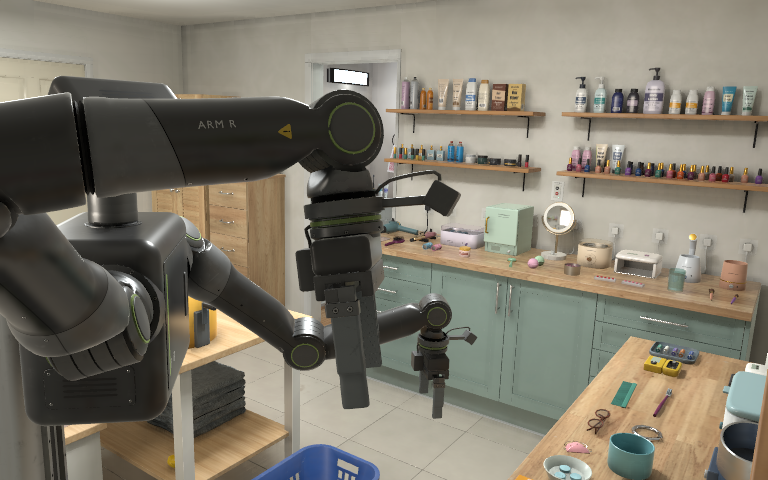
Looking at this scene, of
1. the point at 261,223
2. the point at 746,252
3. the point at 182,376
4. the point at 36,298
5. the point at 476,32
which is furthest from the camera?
the point at 261,223

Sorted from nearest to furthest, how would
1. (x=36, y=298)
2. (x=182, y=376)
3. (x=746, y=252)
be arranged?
(x=36, y=298) < (x=182, y=376) < (x=746, y=252)

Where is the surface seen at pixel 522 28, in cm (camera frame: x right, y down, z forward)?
(80.9, -123.6, 347.9)

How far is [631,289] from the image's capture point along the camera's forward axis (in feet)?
9.100

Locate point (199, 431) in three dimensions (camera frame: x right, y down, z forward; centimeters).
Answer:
(-80.2, 83.3, 258.8)

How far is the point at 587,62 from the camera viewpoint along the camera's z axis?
3.298m

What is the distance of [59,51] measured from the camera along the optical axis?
4394 millimetres

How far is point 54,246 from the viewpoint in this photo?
1.664 feet

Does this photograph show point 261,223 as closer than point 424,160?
No

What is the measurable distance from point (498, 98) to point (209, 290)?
2.766 m

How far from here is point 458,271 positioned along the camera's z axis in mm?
3295

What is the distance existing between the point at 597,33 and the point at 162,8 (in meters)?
3.058

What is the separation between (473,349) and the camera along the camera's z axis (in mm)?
3321

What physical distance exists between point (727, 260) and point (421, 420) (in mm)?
1778

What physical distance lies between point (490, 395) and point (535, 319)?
20.95 inches

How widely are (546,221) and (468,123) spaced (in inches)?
32.64

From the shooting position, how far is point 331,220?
1.607 ft

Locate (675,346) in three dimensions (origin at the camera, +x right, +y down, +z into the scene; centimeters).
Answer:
(99.7, 36.4, 203.6)

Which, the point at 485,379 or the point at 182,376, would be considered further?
the point at 485,379

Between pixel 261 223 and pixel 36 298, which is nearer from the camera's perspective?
pixel 36 298

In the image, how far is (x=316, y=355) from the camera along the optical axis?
1.252 meters

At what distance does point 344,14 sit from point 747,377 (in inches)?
137.42

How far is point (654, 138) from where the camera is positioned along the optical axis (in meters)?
3.160
